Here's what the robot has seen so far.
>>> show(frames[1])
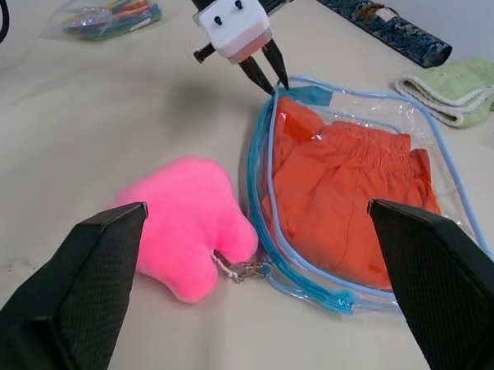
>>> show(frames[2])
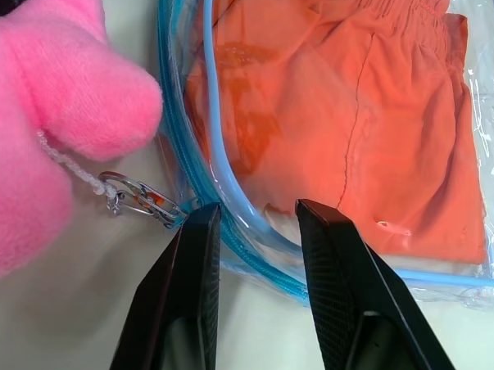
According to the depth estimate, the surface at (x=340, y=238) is 7.2 centimeters from the camera.
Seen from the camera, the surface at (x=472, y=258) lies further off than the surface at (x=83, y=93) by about 7.8 centimeters.
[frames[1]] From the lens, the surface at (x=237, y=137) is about 34.2 centimeters away.
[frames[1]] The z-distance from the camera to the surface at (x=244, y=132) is 34.9 centimeters.
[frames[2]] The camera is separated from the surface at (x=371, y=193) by 14.2 centimeters.
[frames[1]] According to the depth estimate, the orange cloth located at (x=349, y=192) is 28.5 centimeters from the camera.
